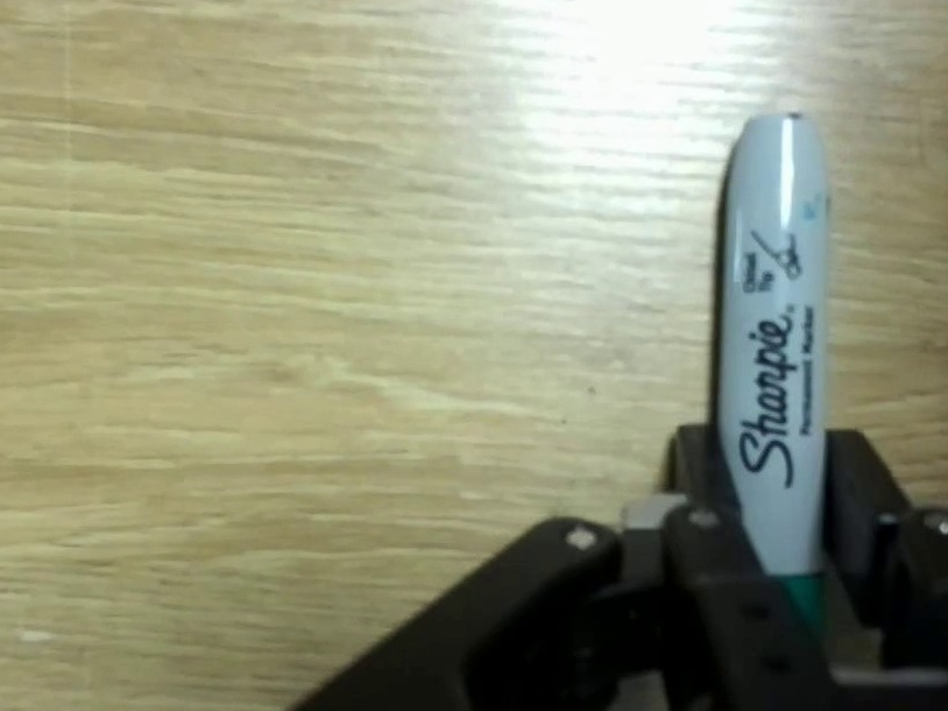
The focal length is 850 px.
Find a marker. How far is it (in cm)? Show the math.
Pixel: (772, 336)
Edges: (720, 367), (825, 368)
Size in the image = √((825 - 720)² + (368 - 367)²) = 105 px
Actual size ≈ 2.0 cm
Depth = focal length · actual size / size in the image = 850 · 2.0 / 105 = 16.2 cm
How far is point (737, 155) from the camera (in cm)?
16.5
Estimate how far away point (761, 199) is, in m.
0.160
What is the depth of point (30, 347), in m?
0.167
